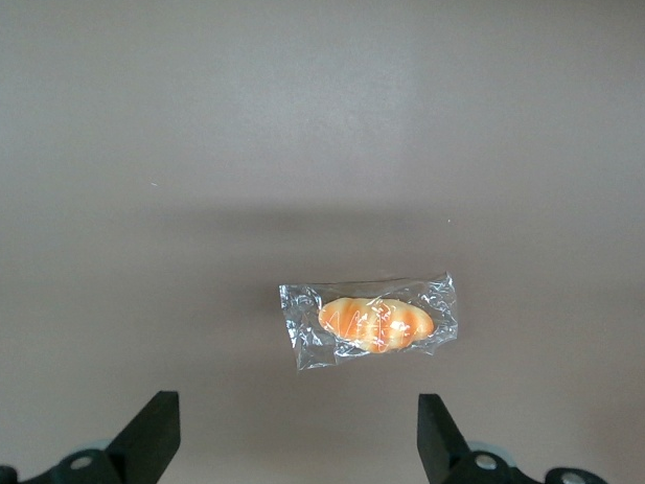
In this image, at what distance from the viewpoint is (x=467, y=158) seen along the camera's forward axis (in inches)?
17.58

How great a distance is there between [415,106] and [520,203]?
16.3 centimetres

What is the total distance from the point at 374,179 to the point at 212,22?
231mm

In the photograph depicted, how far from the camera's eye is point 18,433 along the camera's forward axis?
51.1 cm

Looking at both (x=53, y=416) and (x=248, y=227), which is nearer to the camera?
(x=248, y=227)

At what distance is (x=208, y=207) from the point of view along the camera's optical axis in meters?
0.454

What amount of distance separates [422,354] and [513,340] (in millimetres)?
114

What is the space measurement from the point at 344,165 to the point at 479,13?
0.674ft

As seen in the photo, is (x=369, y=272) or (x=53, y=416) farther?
(x=53, y=416)

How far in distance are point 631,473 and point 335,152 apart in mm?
584

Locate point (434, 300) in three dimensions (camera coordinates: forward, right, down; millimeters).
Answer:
(469, 130, 68)

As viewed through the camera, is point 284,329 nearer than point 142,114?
No

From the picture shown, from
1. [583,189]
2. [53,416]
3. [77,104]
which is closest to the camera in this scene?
[77,104]

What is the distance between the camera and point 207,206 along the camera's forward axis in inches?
17.86

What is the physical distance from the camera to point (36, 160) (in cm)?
44.0

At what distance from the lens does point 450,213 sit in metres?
0.459

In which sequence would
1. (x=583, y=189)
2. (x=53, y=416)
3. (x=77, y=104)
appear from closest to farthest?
1. (x=77, y=104)
2. (x=583, y=189)
3. (x=53, y=416)

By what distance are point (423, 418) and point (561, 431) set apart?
51.4 centimetres

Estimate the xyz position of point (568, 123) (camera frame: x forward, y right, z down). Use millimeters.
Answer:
(440, 268, -129)

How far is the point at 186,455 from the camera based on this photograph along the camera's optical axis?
0.521 metres

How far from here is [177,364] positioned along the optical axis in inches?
19.43

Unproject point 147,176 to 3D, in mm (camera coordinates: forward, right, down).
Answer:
(446, -191, -72)

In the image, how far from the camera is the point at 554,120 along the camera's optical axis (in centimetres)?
43.9
